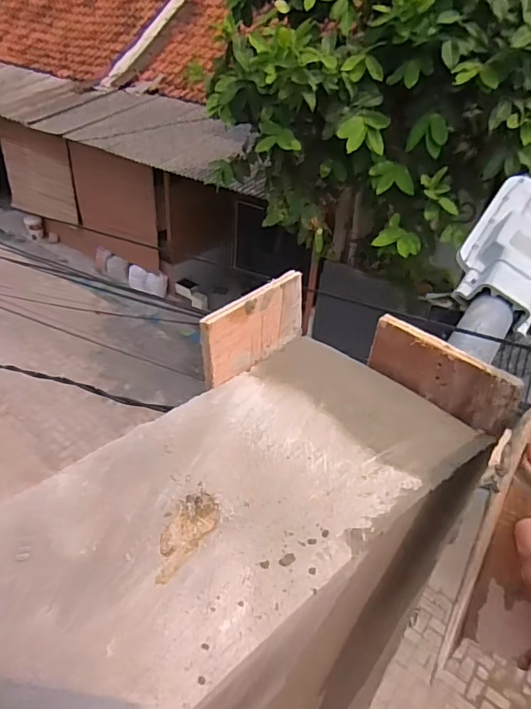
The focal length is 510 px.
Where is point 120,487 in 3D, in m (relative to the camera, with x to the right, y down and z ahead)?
(-0.076, 0.070, 0.265)

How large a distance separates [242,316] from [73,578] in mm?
185

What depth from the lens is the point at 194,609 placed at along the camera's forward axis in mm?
216

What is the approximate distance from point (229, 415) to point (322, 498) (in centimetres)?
7.9

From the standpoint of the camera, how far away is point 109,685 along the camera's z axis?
0.189 m

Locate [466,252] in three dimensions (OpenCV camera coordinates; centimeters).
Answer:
(28.3, -14.3, 72.4)

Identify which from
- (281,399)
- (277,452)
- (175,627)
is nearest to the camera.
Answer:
(175,627)

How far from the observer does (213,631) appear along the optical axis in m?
0.210

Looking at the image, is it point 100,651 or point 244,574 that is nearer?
point 100,651

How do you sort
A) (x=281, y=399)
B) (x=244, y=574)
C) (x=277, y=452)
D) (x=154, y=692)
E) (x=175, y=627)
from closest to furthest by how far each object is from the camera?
1. (x=154, y=692)
2. (x=175, y=627)
3. (x=244, y=574)
4. (x=277, y=452)
5. (x=281, y=399)

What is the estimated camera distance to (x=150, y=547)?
0.238 metres

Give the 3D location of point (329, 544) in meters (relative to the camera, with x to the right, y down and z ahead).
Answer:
(0.031, 0.093, 0.249)

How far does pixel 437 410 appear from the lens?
13.51 inches

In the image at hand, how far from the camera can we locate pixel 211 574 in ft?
0.755

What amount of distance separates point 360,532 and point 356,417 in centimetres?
8.5

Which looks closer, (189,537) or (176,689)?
(176,689)

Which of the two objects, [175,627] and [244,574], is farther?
[244,574]

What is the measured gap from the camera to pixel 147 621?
210mm

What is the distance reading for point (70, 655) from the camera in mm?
195

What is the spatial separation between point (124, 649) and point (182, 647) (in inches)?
0.90

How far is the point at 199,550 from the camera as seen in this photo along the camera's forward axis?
0.786 ft

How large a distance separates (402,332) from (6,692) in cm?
28.8

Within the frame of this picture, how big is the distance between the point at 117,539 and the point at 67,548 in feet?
0.073
